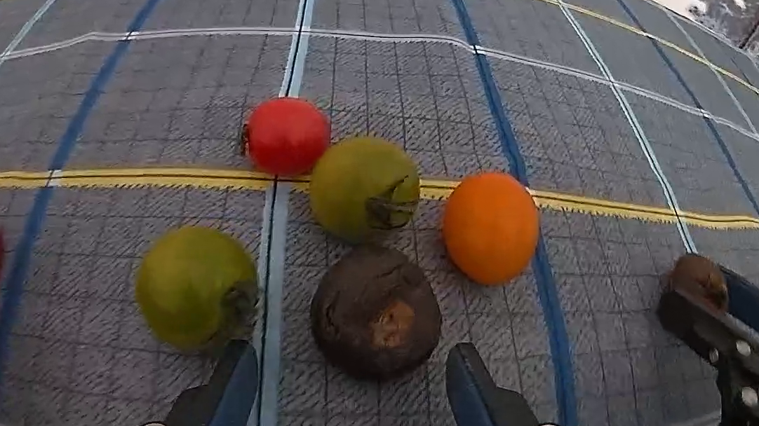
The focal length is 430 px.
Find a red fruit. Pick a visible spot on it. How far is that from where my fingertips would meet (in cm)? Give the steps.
Where the fingertips would meet: at (348, 349), depth ~ 13.1 cm
Red fruit: at (287, 136), depth ~ 14.8 cm
Forward = object depth - fingertip depth = 14.8 - 13.1 = 1.7 cm
Right of the fingertips ~ -2.2 cm
Down from the fingertips ~ -7.1 cm
Straight-line distance = sqrt(forward**2 + right**2 + down**2) = sqrt(1.7**2 + (-2.2)**2 + (-7.1)**2) = 7.6 cm
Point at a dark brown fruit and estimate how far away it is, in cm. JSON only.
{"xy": [374, 312], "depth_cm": 11.6}
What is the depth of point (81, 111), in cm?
17.6
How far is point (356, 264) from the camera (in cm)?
11.9
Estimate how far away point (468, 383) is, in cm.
9.4
